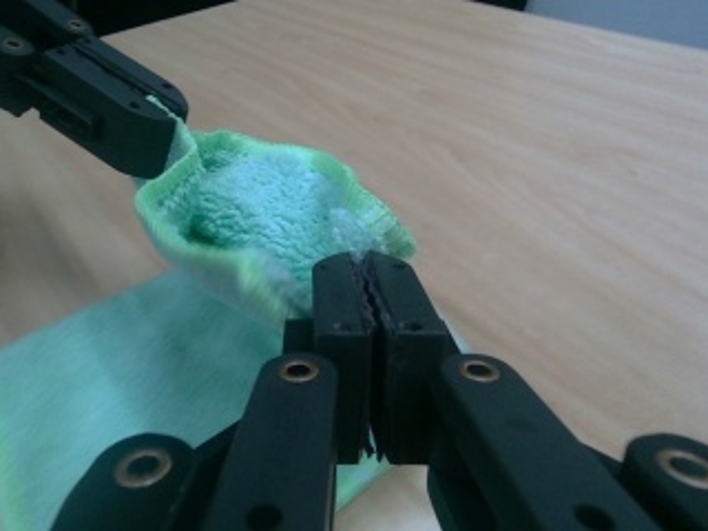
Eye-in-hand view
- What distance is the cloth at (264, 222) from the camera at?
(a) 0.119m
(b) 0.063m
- a
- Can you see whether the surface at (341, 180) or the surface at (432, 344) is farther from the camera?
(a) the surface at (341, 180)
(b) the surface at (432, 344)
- a
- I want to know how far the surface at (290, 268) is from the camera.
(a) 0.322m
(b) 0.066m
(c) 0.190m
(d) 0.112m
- d
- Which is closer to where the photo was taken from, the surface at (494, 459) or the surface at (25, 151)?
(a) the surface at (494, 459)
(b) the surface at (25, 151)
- a
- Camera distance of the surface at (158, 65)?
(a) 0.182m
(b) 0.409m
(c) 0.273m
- b
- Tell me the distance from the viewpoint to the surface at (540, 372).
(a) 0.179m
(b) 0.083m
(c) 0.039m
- a
